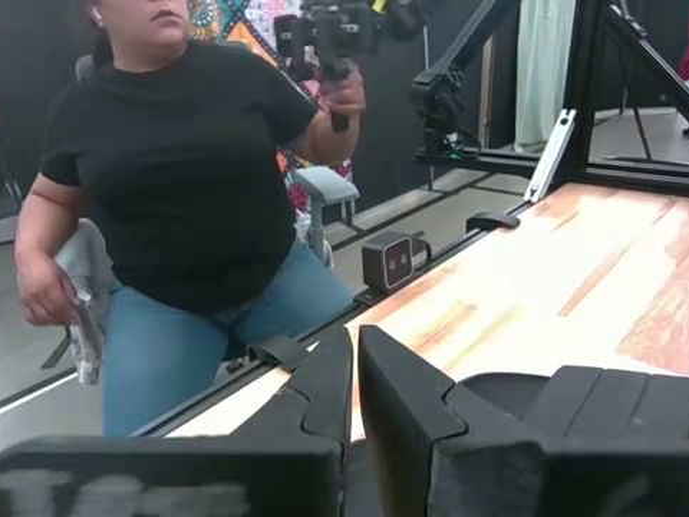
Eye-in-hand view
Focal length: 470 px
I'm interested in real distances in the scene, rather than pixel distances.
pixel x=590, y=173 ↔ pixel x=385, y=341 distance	28 inches
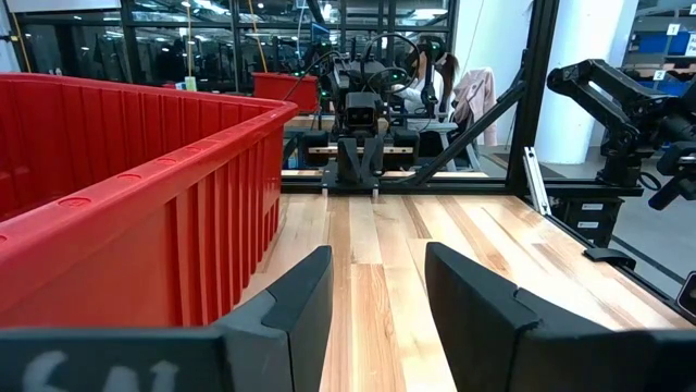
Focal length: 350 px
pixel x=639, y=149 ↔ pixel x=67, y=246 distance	37 inches
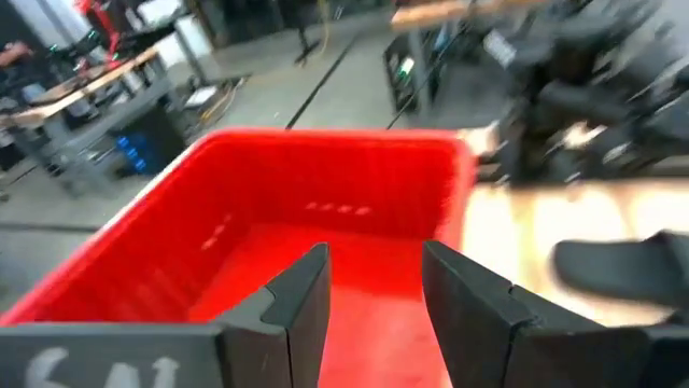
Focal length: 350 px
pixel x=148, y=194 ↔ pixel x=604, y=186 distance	29 inches
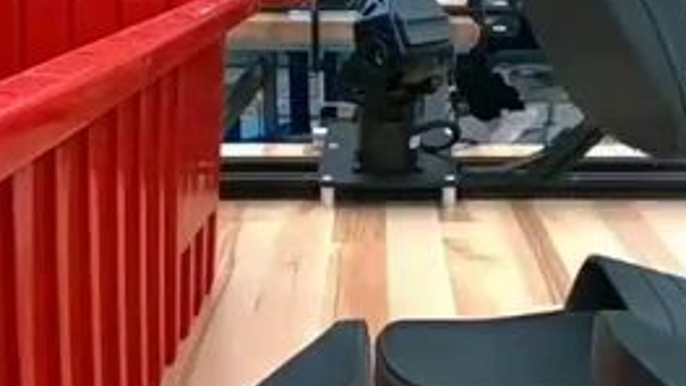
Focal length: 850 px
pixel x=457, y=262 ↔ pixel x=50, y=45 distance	13 inches
